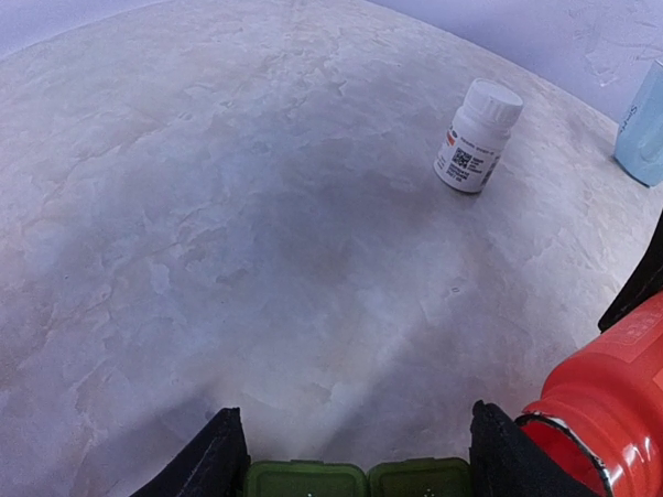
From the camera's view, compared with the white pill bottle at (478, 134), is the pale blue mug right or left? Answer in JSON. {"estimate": "right"}
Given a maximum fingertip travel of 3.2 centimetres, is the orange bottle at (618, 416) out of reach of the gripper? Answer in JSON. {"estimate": true}
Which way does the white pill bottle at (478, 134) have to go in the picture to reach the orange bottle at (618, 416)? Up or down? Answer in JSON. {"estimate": "down"}
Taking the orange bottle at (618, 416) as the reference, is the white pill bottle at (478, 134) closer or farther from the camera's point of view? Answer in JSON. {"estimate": "farther"}
